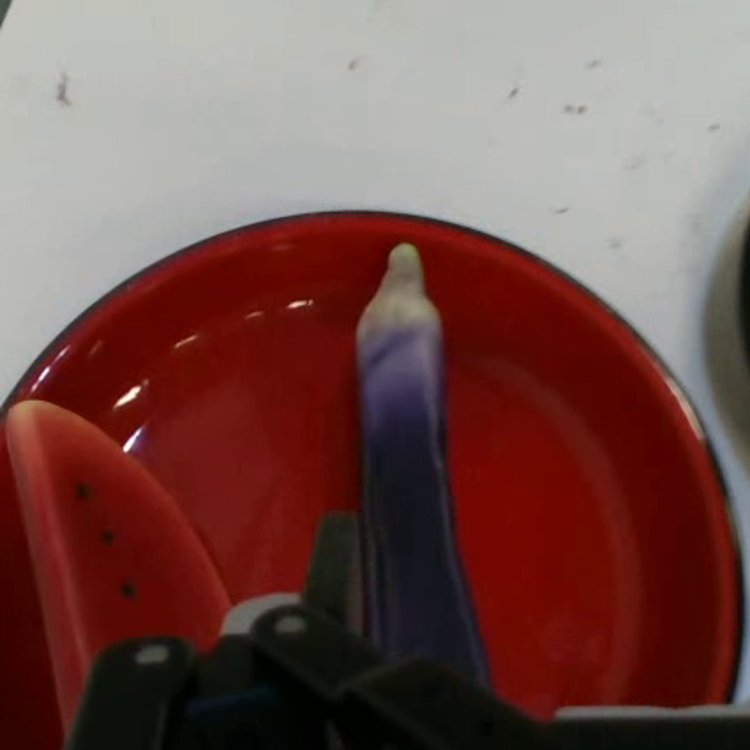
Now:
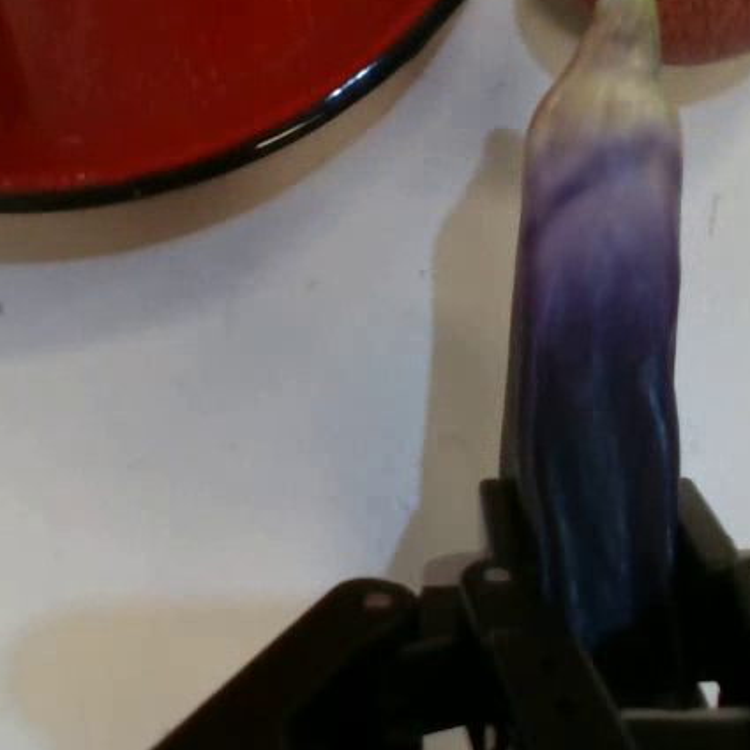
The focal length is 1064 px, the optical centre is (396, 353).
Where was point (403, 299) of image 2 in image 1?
out of view
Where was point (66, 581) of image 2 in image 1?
out of view
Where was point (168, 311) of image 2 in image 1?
out of view
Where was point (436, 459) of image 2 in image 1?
out of view
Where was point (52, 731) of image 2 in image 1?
out of view
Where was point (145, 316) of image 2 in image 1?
out of view
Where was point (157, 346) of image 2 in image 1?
out of view
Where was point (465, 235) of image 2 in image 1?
out of view
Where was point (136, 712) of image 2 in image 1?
out of view
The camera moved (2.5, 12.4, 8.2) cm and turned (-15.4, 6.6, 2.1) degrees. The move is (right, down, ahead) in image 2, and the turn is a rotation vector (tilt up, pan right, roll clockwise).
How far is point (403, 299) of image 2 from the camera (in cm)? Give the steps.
Same point in image 1: out of view, so can't triangulate
Depth ≈ 25.5 cm
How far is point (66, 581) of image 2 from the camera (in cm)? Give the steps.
Same point in image 1: out of view, so can't triangulate
Depth ≈ 24.3 cm
